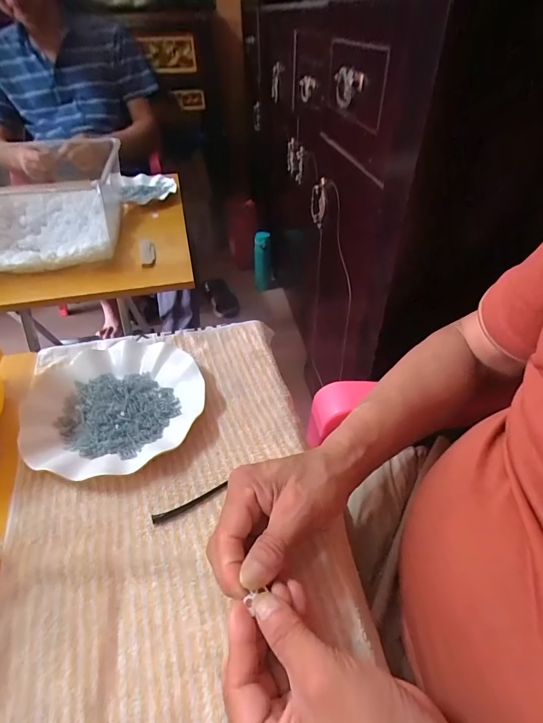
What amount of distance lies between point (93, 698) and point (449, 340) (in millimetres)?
421

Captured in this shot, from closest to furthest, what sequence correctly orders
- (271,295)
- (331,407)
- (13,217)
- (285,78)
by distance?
(331,407), (13,217), (285,78), (271,295)

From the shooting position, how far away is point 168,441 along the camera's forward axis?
14.74 inches

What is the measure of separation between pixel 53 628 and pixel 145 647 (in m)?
0.072

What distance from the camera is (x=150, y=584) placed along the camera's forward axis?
0.297 meters

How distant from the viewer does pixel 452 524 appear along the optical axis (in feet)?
0.895

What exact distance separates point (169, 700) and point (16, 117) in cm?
147.6

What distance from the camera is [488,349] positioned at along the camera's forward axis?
0.368m

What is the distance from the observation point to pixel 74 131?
3.913 ft

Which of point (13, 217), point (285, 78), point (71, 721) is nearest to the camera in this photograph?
point (71, 721)

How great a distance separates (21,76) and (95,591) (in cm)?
150.1

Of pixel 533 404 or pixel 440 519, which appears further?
pixel 440 519

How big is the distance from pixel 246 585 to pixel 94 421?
242 mm

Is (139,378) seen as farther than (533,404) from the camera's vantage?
Yes

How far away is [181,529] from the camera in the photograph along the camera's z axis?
33.0 cm

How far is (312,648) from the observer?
0.205 metres

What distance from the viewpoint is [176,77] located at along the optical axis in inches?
53.91

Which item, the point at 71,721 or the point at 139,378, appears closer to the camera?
the point at 71,721

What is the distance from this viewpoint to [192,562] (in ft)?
1.013

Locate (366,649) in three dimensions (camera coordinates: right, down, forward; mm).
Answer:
(66, 201, 268)

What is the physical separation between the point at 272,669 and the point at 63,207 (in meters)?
0.843

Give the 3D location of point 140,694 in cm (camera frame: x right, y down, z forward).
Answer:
(-8.6, 21.8, 25.0)

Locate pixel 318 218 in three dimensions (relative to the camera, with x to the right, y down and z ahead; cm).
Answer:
(9.0, -27.7, 74.3)
